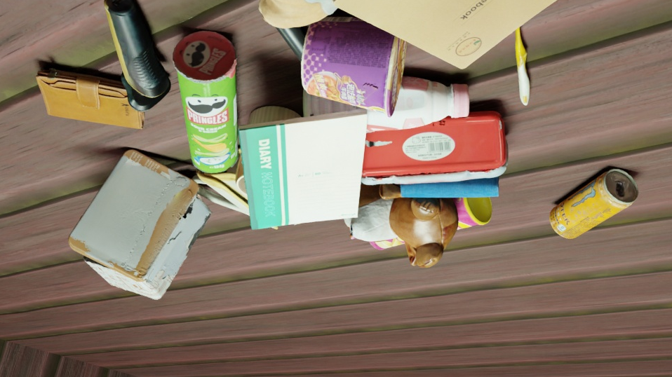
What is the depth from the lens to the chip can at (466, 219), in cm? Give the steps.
Edges: (370, 242), (492, 211)
Real size parallel to the image plane ≈ 20.5 cm
Size in pixels = √((492 − 370)² + (242 − 211)²) = 126 px
Focal length ≈ 640 px
Depth = focal length × real size / size in pixels = 640 × 20.5 / 126 = 104.1 cm
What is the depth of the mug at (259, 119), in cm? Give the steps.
Edges: (293, 110), (238, 189)
Real size parallel to the image plane ≈ 13.2 cm
Size in pixels = √((293 − 238)² + (189 − 110)²) = 96 px
Depth = focal length × real size / size in pixels = 640 × 13.2 / 96 = 88.0 cm
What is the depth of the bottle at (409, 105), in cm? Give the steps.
Edges: (303, 116), (468, 92)
Real size parallel to the image plane ≈ 20.3 cm
Size in pixels = √((468 − 303)² + (116 − 92)²) = 167 px
Depth = focal length × real size / size in pixels = 640 × 20.3 / 167 = 77.8 cm
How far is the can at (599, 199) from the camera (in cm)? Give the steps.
Edges: (551, 228), (633, 178)
Real size parallel to the image plane ≈ 14.5 cm
Size in pixels = √((633 − 551)² + (228 − 178)²) = 96 px
Depth = focal length × real size / size in pixels = 640 × 14.5 / 96 = 96.7 cm
